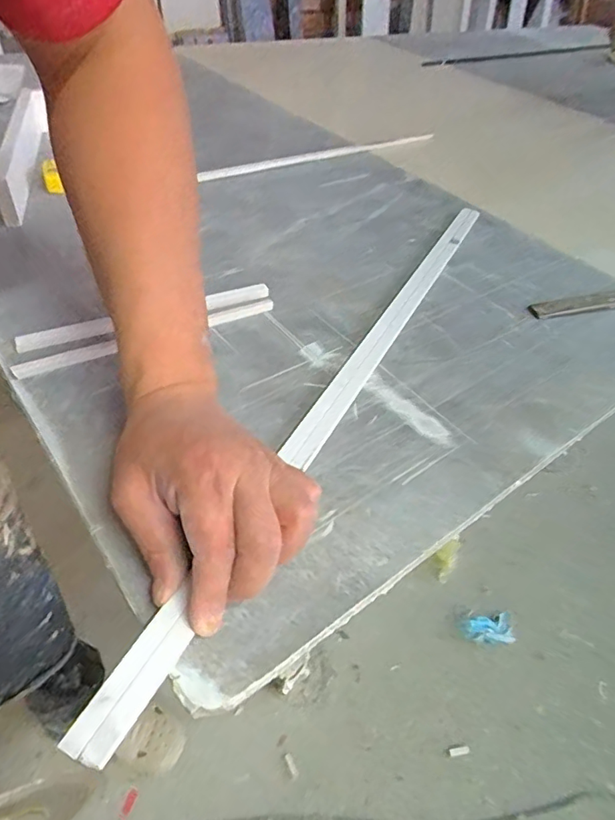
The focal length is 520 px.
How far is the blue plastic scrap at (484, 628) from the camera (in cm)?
106.6
